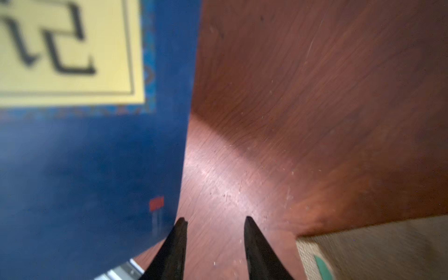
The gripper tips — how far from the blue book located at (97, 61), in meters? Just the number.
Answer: 0.094
